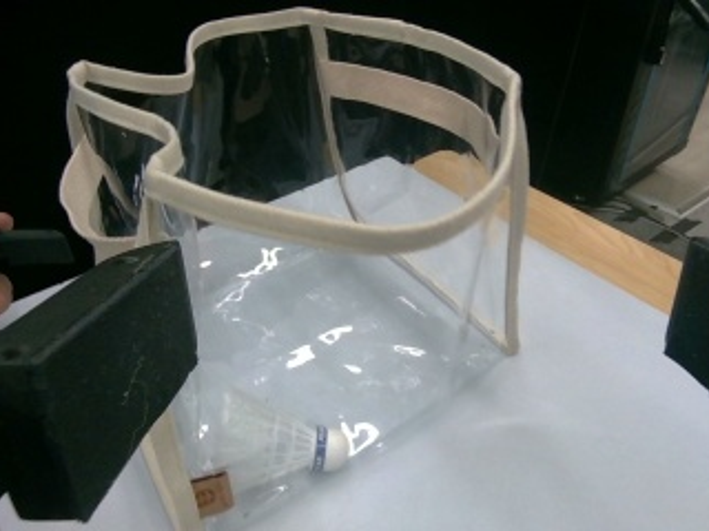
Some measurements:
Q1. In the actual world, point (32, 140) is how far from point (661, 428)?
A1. 77.2 cm

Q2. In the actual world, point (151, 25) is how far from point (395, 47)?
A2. 52.4 cm

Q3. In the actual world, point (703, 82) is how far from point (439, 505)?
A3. 200.8 cm

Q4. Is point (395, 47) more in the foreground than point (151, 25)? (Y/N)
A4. Y

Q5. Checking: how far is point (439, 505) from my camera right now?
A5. 27.5 cm

